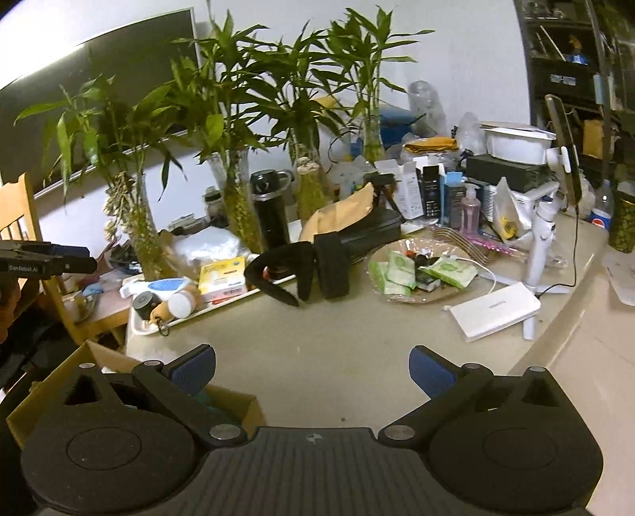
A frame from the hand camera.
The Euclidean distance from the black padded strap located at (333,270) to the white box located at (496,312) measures 11.2in.
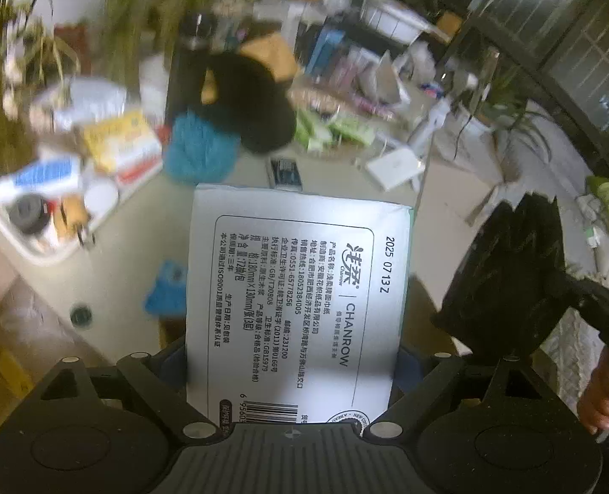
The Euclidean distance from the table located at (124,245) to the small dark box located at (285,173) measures 10.9in.
